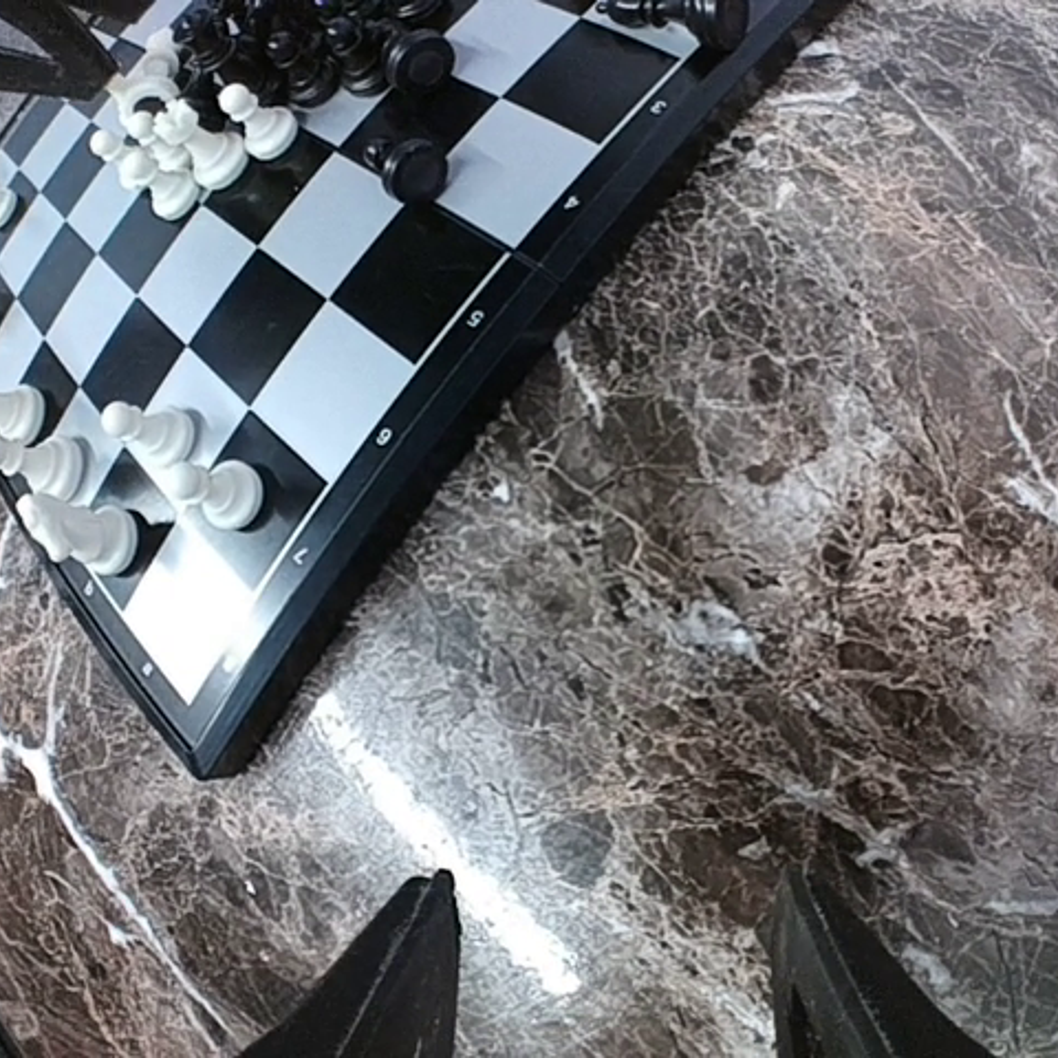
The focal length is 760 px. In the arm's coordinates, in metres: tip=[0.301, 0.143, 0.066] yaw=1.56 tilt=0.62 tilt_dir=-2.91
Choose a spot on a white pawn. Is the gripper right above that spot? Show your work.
White pawn: at (272, 131)
Spot straight below the gripper: (663, 823)
Error right in the image ≈ -0.097 m
Error up in the image ≈ 0.169 m
Image right, in the arm's axes = (cos(yaw), sin(yaw)) = (cos(1.56), sin(1.56)) = (0.011, 1.000)
Image up, in the arm's axes = (-sin(yaw), cos(yaw)) = (-1.000, 0.011)
Move = error right × image right + error up × image up = -0.097 × (0.011, 1.000) + 0.169 × (-1.000, 0.011) = (-0.170, -0.095) m
Target = tip + move = (0.301, 0.143) + (-0.170, -0.095) = (0.131, 0.048) m
Distance to move = √((-0.170)² + (-0.095)²) = 0.195 m
Lined up (within 0.02 m)? 0.195 ≥ 0.02, so no
